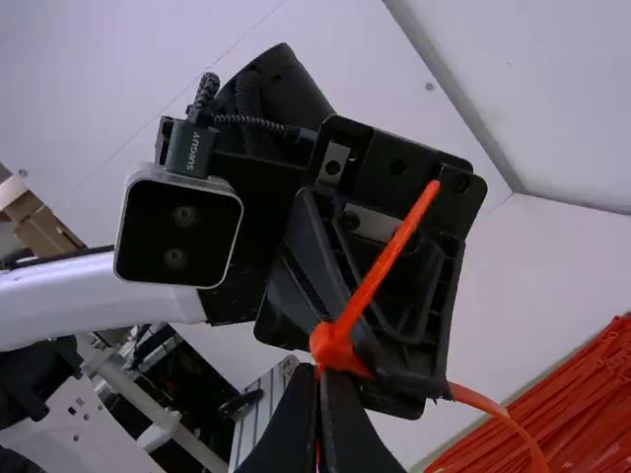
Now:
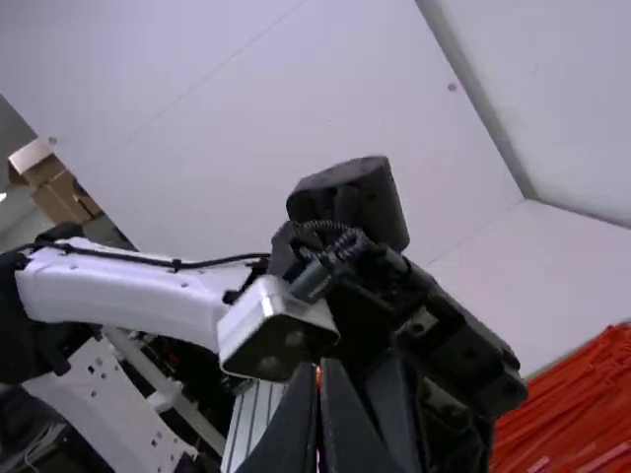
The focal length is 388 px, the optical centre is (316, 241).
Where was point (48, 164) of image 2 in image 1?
[27, 200]
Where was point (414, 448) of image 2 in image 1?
moved
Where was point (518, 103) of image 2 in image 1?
[497, 99]
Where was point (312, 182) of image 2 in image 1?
moved
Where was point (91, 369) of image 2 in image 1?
[71, 410]
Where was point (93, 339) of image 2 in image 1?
[72, 378]
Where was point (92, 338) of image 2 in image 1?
[71, 377]
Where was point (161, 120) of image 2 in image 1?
[136, 143]
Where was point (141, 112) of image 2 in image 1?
[115, 137]
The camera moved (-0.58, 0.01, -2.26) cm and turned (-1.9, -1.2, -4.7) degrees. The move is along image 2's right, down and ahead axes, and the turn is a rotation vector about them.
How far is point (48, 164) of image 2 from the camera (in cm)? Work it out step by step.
Match in image 1: (27, 200)
Lens distortion: small
Corrected for the turn = (27, 200) rotated by (1.9, 1.2, 4.7) degrees = (43, 165)
Disparity in x = 43 − 48 = -5 px, too small to triangulate
Estimated depth ≈ 257.6 cm
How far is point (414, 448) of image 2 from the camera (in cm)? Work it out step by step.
Match in image 1: it moved, so can't triangulate
Estimated depth ≈ 14.3 cm
